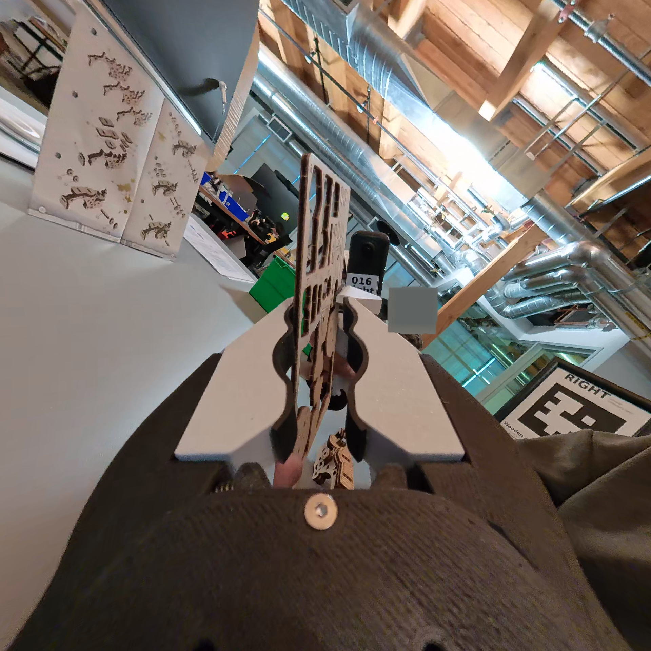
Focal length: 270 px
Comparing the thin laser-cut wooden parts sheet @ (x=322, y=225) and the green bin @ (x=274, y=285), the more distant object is the green bin.
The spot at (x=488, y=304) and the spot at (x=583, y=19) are three hundred nineteen centimetres apart.
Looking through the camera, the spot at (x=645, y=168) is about one hundred ninety-one centimetres away.
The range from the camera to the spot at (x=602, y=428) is sixty-five centimetres.
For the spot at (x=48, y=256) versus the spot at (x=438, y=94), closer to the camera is the spot at (x=48, y=256).
